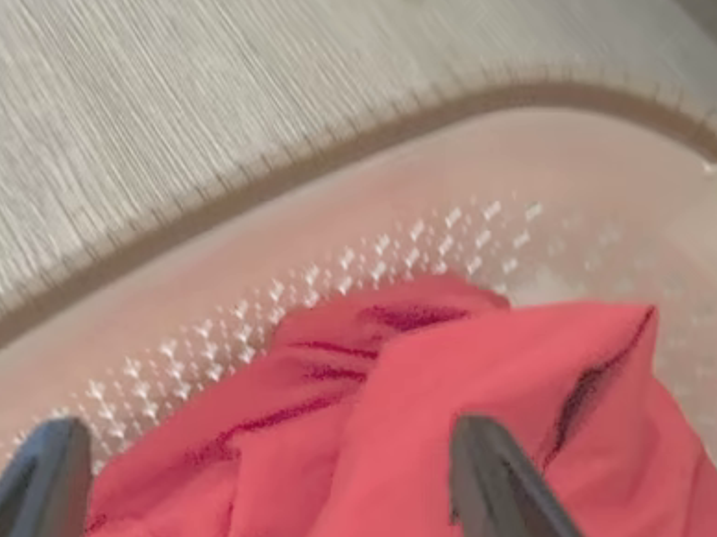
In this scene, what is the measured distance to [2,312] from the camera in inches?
8.59

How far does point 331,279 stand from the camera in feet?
0.948

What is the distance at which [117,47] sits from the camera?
449mm

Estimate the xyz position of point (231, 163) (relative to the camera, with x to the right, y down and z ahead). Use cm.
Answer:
(-6.1, -5.0, 42.5)

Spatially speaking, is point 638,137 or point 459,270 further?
point 459,270

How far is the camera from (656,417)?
0.279m

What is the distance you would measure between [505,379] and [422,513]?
43 mm

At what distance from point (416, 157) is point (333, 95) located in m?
0.192

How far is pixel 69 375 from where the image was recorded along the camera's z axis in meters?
0.244

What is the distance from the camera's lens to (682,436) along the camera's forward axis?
280 millimetres

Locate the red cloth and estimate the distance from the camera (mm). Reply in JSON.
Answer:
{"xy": [255, 477], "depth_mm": 271}

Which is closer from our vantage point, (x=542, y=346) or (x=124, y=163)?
(x=542, y=346)

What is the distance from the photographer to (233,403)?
0.931 feet

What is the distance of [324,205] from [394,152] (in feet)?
0.082

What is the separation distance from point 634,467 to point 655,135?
0.095 meters

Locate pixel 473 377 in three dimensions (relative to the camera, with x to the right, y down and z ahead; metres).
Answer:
(0.032, 0.031, 0.254)

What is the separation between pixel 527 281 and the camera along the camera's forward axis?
31.9 cm
